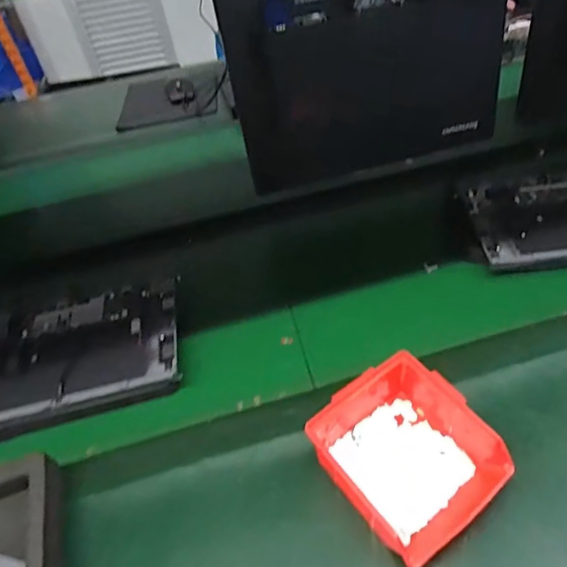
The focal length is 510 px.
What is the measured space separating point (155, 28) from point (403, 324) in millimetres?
2306

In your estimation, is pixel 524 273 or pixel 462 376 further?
pixel 524 273

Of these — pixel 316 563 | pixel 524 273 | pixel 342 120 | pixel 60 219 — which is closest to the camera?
pixel 316 563

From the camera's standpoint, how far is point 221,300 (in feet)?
2.31

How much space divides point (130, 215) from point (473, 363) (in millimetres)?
630

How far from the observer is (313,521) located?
454mm

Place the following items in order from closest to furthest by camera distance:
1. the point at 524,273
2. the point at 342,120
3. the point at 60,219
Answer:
the point at 524,273
the point at 342,120
the point at 60,219

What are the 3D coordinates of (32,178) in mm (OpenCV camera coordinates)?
(-431, -183, 914)

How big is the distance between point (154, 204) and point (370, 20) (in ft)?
1.60

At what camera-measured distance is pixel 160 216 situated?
91.2 centimetres

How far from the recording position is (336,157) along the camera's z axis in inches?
27.68

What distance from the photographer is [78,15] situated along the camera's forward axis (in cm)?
229.8

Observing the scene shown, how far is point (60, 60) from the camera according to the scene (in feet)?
8.17

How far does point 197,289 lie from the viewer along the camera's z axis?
690mm

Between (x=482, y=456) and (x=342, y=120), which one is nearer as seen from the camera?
(x=482, y=456)

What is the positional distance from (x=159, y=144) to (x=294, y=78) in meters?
0.48

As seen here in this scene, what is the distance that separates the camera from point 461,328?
0.56 metres

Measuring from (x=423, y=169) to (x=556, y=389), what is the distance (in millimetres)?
378

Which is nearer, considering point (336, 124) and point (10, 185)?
point (336, 124)

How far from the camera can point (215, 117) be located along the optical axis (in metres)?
1.03

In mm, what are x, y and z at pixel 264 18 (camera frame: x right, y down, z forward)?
(-20, -294, 557)

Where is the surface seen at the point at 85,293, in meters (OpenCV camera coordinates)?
(-0.246, 0.011, 0.669)

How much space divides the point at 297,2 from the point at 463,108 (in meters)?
0.28
